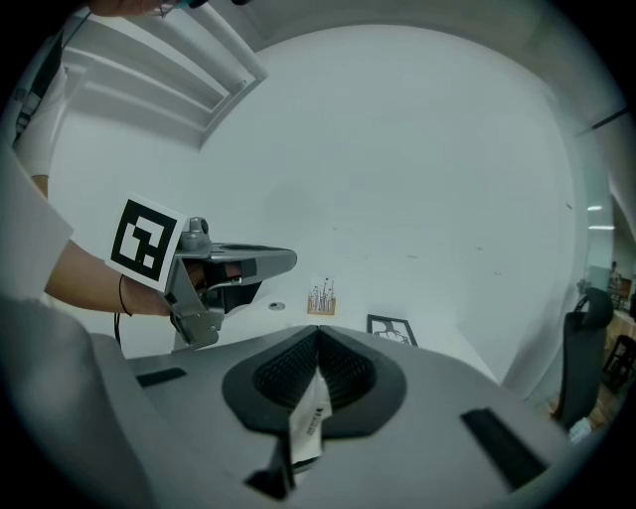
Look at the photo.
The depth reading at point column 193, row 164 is 0.747 metres.
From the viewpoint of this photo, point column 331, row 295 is 0.525 metres away.
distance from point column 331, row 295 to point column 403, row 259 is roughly 0.281 metres
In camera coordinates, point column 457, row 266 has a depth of 0.406 metres.
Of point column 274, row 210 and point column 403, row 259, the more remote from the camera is point column 274, row 210.
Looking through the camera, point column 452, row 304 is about 0.418 metres away.
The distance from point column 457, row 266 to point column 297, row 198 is 0.635 metres.
